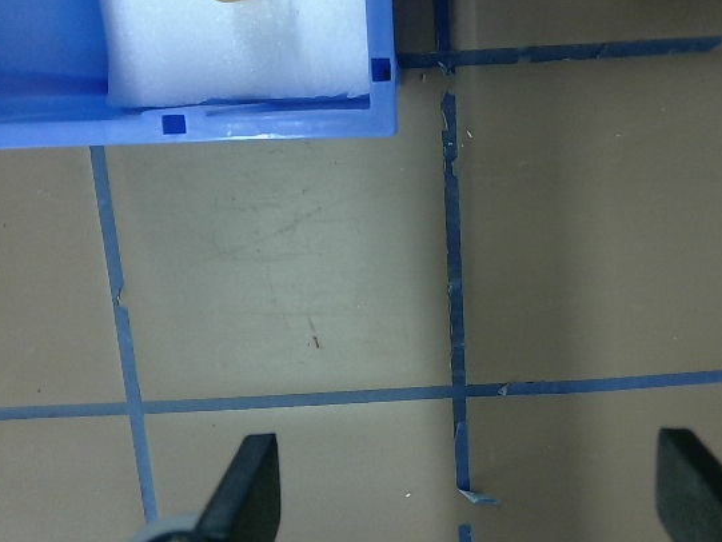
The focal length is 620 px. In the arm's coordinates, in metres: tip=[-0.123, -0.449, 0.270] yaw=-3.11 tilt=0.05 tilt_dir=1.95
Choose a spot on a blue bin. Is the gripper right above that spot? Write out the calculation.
Blue bin: at (44, 58)
Spot straight below the gripper: (428, 242)
Error right in the picture ≈ -0.204 m
Error up in the picture ≈ 0.123 m
Picture right, in the arm's axes = (cos(yaw), sin(yaw)) = (cos(-3.11), sin(-3.11)) = (-1.000, -0.032)
Picture up, in the arm's axes = (-sin(yaw), cos(yaw)) = (0.032, -1.000)
Move = error right × picture right + error up × picture up = -0.204 × (-1.000, -0.032) + 0.123 × (0.032, -1.000) = (0.208, -0.116) m
Target = tip + move = (-0.123, -0.449) + (0.208, -0.116) = (0.085, -0.565) m
Length of the move = √(0.208² + (-0.116)²) = 0.238 m
Lined up (within 0.02 m)? 0.238 ≥ 0.02, so no
